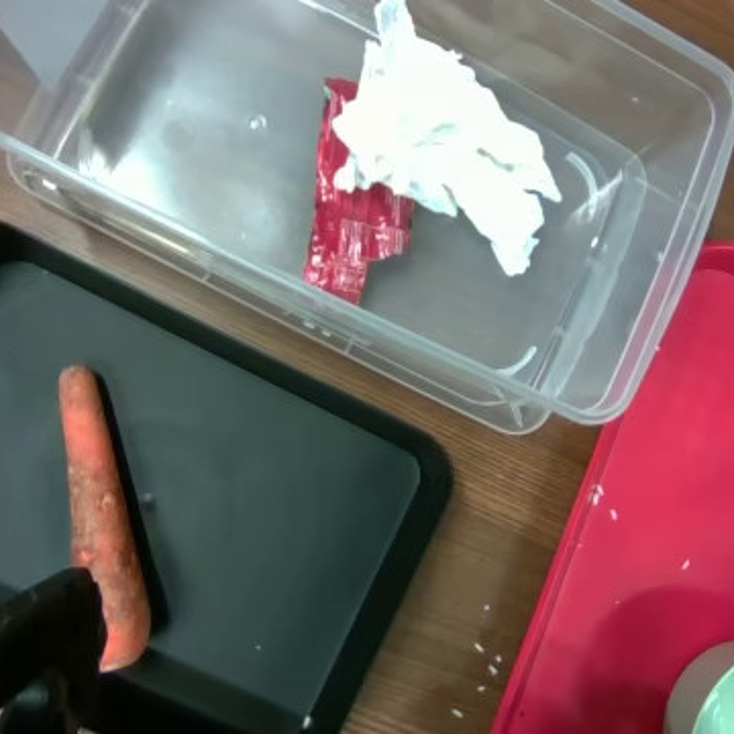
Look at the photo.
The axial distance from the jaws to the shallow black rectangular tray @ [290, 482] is 22.0 centimeters.
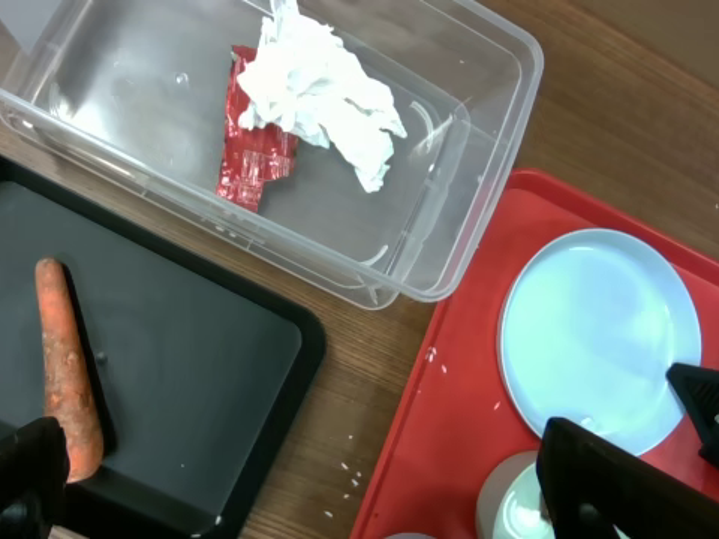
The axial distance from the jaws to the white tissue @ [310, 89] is 29.2 centimeters.
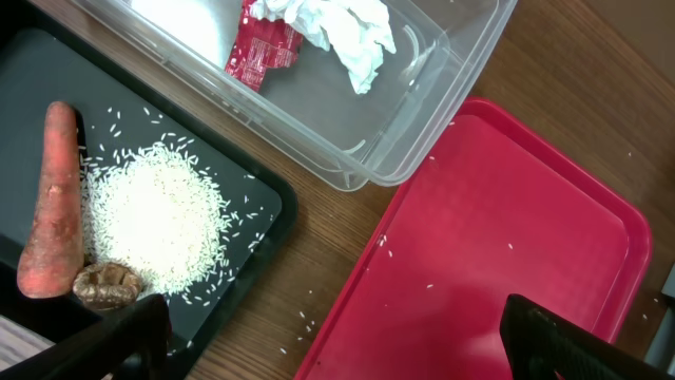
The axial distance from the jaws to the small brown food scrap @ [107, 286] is 12.5 centimeters.
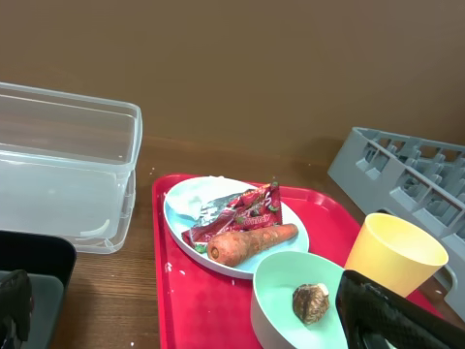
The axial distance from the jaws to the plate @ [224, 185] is 33.3 centimeters.
